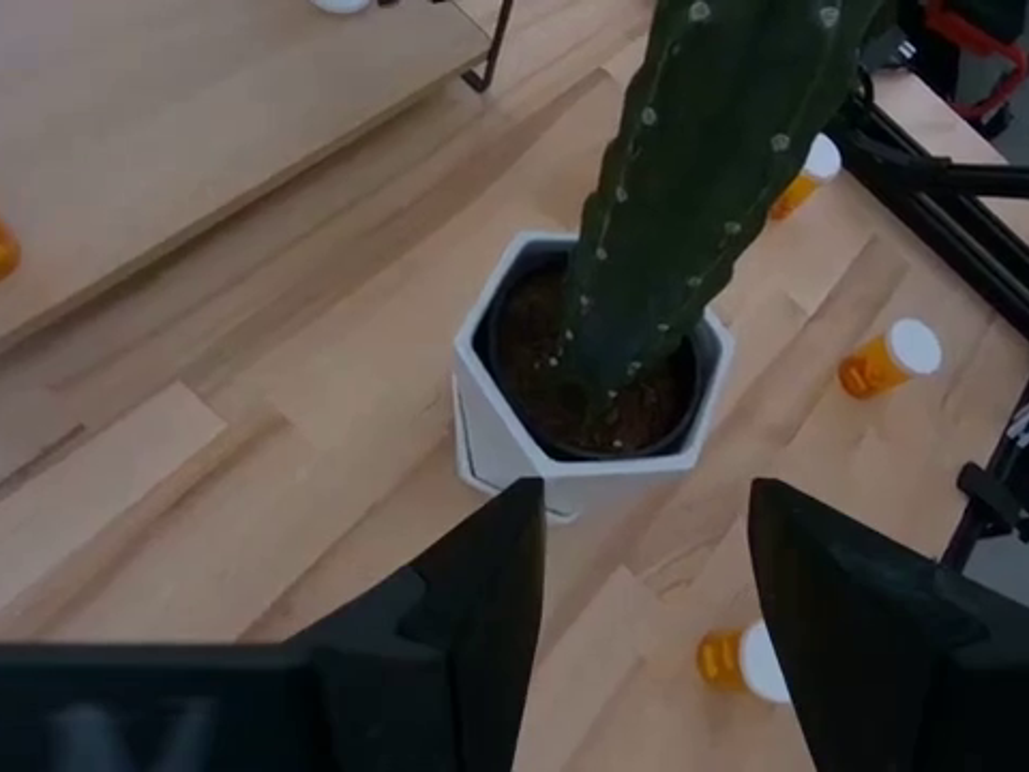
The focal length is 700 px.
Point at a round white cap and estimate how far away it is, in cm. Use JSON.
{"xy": [914, 344], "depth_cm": 51.6}
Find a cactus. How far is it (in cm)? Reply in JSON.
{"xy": [742, 82], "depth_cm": 18.3}
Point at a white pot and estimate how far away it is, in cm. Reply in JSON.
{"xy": [504, 457], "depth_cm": 34.3}
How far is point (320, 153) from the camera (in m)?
0.444
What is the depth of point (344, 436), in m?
0.428
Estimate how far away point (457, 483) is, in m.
0.441
